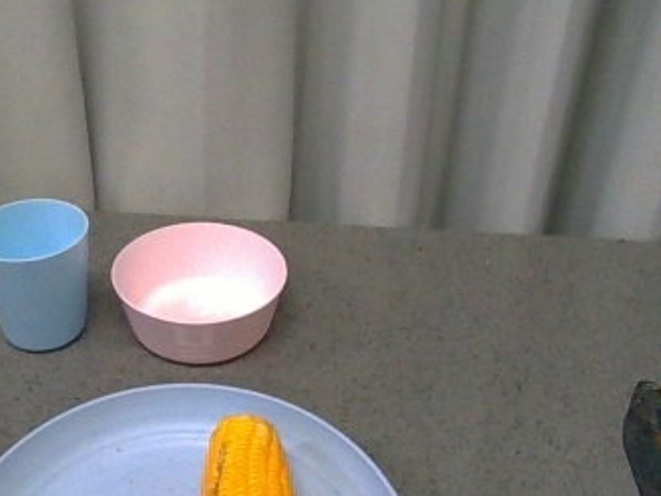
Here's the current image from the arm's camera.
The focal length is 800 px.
- Straight-line distance, the surface at (35,11) to the surface at (647,23)? Tell me briefly.
- Straight line: 468 mm.
- distance from camera to the surface at (611,101)? Tell me briefly.
- Its depth is about 686 mm.
- Distance of the surface at (621,53) from camera < 1000 mm? Reply YES or NO.
- YES.
- So how far is the surface at (621,53) from the surface at (611,101)? Tell me briefly.
- About 40 mm.
- What's the distance to the surface at (647,23) from the camera position? Tell me briefly.
- Maybe 641 mm.
- Depth check: which is nearer the camera, the surface at (272,480) or the surface at (137,13)? Tell me briefly.
- The surface at (272,480), by the look of it.
